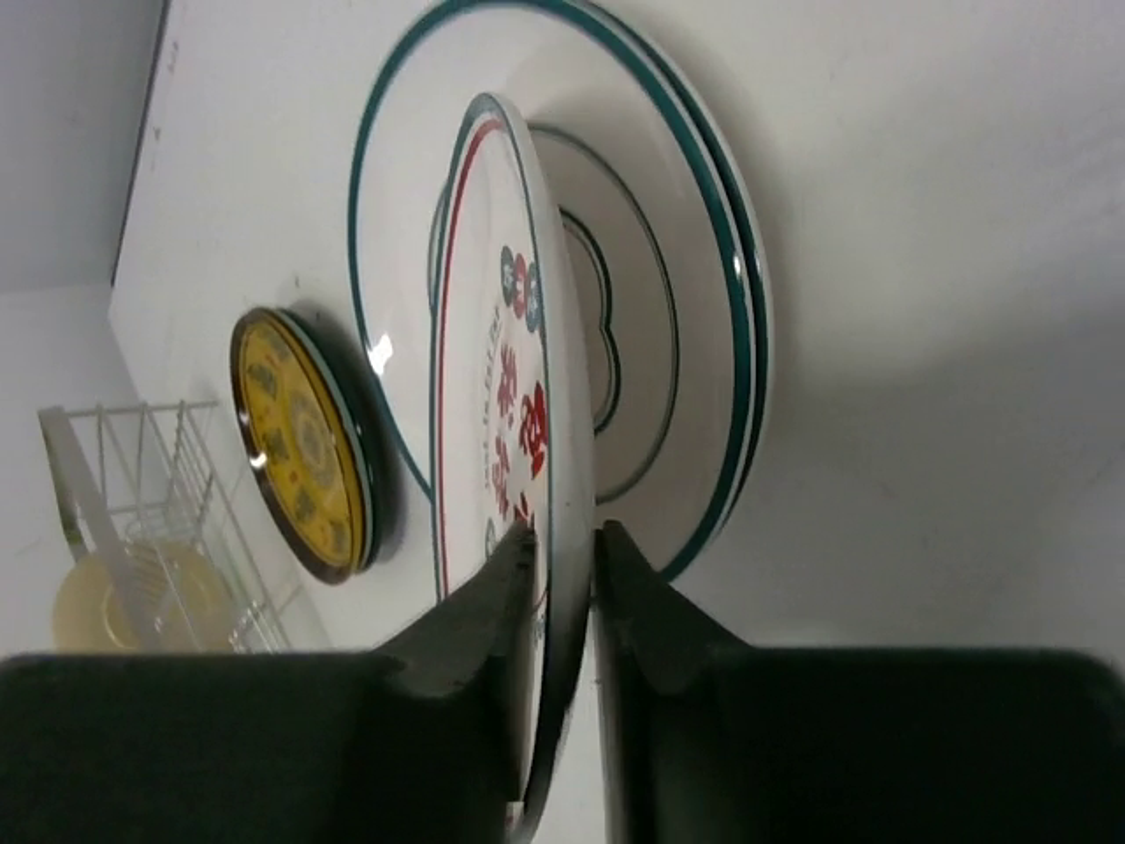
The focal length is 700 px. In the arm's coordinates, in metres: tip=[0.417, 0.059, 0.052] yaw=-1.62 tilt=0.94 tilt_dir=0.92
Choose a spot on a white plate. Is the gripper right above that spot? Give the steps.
White plate: at (670, 289)
Where the gripper would land: (699, 476)
Error right in the picture ≈ -0.019 m
Error up in the picture ≈ 0.045 m
Picture right, in the arm's axes = (cos(yaw), sin(yaw)) = (cos(-1.62), sin(-1.62)) = (-0.049, -0.999)
Picture up, in the arm's axes = (-sin(yaw), cos(yaw)) = (0.999, -0.049)
Move = error right × picture right + error up × picture up = -0.019 × (-0.049, -0.999) + 0.045 × (0.999, -0.049) = (0.046, 0.017) m
Target = tip + move = (0.417, 0.059) + (0.046, 0.017) = (0.463, 0.076) m
Distance to move = √(0.046² + 0.017²) = 0.049 m
Lined up (within 0.02 m)? 0.049 ≥ 0.02, so no
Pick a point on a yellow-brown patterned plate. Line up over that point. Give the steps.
Yellow-brown patterned plate: at (313, 473)
Where the gripper would land: (699, 476)
Error right in the picture ≈ -0.255 m
Error up in the picture ≈ -0.083 m
Picture right, in the arm's axes = (cos(yaw), sin(yaw)) = (cos(-1.62), sin(-1.62)) = (-0.049, -0.999)
Picture up, in the arm's axes = (-sin(yaw), cos(yaw)) = (0.999, -0.049)
Move = error right × picture right + error up × picture up = -0.255 × (-0.049, -0.999) + (-0.083) × (0.999, -0.049) = (-0.070, 0.259) m
Target = tip + move = (0.417, 0.059) + (-0.070, 0.259) = (0.347, 0.318) m
Distance to move = √((-0.070)² + 0.259²) = 0.268 m
Lined up already (within 0.02 m)? 0.268 ≥ 0.02, so no
